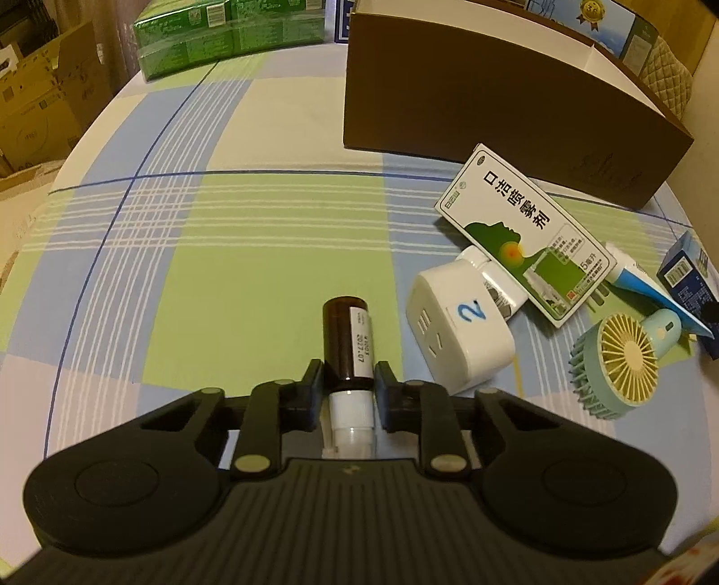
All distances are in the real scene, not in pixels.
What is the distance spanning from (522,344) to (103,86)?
1.33m

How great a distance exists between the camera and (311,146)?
268mm

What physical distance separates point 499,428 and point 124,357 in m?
0.20

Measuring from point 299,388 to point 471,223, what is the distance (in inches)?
5.96

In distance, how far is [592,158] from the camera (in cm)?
22.9

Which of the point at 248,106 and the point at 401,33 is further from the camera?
the point at 248,106

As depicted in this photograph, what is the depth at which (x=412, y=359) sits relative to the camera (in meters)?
0.18

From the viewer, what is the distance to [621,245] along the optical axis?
240 millimetres

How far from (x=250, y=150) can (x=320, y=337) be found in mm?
179

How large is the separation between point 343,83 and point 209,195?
0.696ft

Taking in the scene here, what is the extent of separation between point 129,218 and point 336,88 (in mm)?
252

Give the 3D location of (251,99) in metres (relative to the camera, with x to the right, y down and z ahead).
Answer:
(-0.106, -0.199, 0.307)

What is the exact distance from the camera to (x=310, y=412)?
0.325 ft

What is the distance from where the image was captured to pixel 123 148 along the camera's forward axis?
0.27m

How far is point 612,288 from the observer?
0.21 m

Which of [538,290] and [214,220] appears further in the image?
[214,220]

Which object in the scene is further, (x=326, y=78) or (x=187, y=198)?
(x=326, y=78)

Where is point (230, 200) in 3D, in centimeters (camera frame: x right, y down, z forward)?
(-9.0, -6.4, 23.3)

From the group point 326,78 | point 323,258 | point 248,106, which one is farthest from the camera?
point 326,78

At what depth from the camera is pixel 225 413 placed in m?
0.09

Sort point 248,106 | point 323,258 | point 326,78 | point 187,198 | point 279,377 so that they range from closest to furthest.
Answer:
point 279,377, point 323,258, point 187,198, point 248,106, point 326,78

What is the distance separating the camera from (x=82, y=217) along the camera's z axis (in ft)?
0.72

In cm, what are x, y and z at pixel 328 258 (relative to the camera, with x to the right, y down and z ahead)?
(-1.5, -1.7, 21.1)
